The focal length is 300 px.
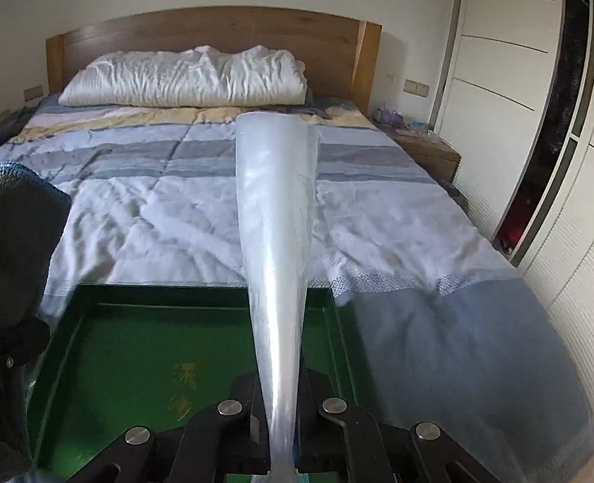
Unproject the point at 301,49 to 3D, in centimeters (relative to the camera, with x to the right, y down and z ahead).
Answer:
(3.6, -98.6, 133.6)

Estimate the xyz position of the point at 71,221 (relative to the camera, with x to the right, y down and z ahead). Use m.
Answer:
(-0.379, -0.044, 0.414)

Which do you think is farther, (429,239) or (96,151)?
(96,151)

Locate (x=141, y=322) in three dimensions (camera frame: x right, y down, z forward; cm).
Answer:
(-16.8, 8.5, 29.2)

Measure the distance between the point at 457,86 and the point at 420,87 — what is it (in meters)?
0.242

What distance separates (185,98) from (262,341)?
1169 millimetres

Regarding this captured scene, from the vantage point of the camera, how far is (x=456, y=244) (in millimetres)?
496

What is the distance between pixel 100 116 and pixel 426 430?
1371mm

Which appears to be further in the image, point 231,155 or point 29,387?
point 231,155

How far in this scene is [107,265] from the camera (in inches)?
13.92

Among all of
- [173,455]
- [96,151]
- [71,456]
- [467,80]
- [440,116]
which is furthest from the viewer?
[440,116]

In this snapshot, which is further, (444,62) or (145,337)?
(444,62)

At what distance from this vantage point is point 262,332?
94 mm

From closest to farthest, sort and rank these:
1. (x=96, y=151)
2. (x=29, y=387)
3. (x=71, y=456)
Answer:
(x=71, y=456), (x=29, y=387), (x=96, y=151)

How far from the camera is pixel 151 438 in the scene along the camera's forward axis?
0.188ft

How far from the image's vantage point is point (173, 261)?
37.6 centimetres

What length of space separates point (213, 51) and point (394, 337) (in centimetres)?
127.6

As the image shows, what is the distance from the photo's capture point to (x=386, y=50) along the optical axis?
1.446m

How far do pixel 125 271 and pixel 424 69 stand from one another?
1.894 metres

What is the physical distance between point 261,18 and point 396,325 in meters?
1.533

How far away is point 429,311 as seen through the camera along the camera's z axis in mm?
357

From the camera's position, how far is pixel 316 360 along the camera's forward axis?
29.3 centimetres

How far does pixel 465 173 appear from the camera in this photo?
1453 millimetres
